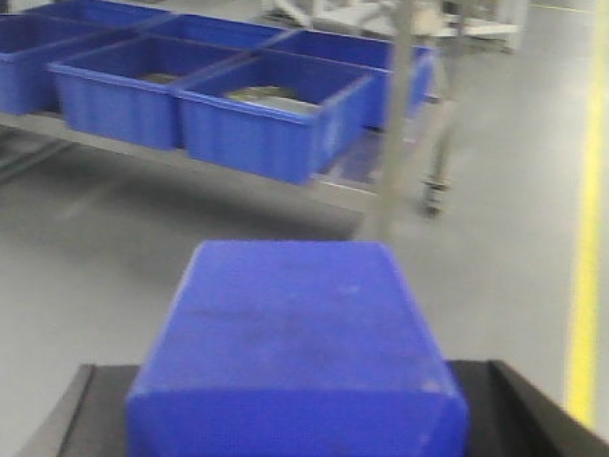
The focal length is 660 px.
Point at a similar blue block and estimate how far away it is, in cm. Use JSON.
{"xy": [296, 410], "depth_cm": 7.9}
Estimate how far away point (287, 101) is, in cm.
167.6
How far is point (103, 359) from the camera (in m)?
1.552
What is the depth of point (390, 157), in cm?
144.3
